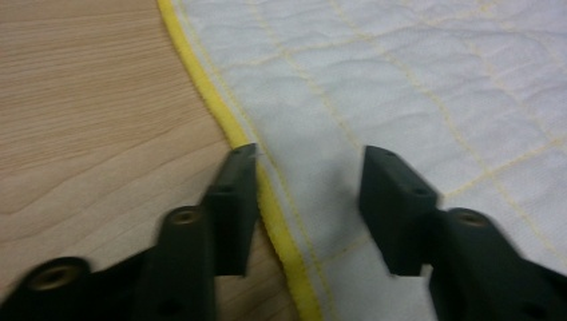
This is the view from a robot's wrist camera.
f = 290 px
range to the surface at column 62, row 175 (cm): 11
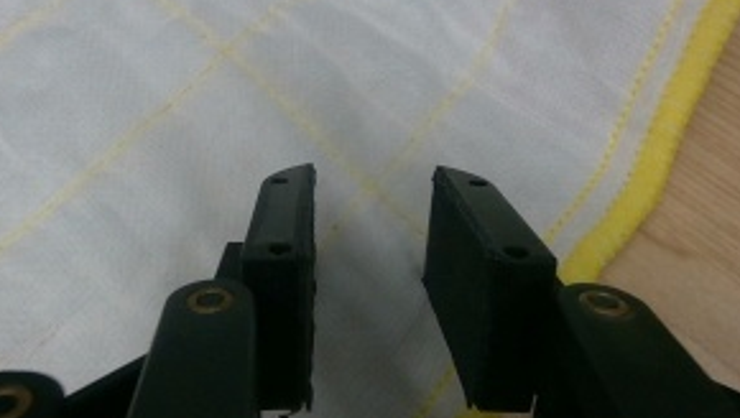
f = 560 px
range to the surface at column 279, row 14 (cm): 14
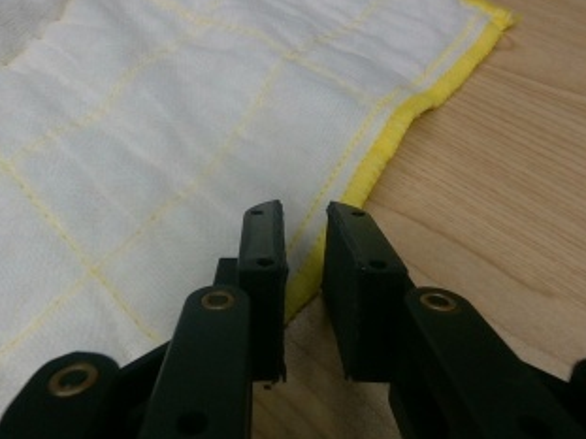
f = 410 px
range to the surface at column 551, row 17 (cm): 18
